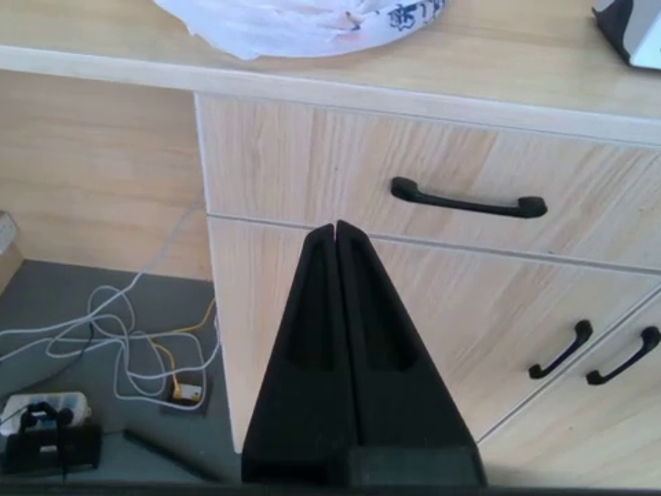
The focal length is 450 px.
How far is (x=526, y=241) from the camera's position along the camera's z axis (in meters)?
0.41

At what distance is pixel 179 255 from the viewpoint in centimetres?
118.8

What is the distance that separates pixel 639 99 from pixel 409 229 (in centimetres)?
18.5

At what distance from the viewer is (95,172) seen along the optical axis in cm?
99.2

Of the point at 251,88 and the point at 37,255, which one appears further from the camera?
the point at 37,255

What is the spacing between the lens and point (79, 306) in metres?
1.17

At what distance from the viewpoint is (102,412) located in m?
1.02

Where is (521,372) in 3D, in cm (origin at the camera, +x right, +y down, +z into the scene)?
(24.1, 15.9, 58.8)

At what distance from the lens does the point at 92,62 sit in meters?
0.30

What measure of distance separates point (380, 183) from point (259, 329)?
0.884 ft

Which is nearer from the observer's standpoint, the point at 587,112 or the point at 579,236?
the point at 587,112

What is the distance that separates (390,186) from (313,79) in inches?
4.21

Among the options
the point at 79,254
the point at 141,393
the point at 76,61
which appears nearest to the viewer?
the point at 76,61

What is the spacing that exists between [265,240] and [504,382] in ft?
1.28

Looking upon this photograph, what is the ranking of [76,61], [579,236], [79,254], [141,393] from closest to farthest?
[76,61] < [579,236] < [141,393] < [79,254]

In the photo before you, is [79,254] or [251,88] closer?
[251,88]

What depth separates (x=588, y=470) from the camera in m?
0.84

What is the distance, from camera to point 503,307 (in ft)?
1.59

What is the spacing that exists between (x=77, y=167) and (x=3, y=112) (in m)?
0.17

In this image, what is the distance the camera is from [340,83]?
306mm

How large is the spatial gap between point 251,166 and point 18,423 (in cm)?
96.7

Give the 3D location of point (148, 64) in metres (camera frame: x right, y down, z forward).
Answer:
(-0.123, -0.124, 0.302)

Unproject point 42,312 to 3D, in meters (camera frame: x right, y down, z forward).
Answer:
(-0.754, 0.168, 1.141)
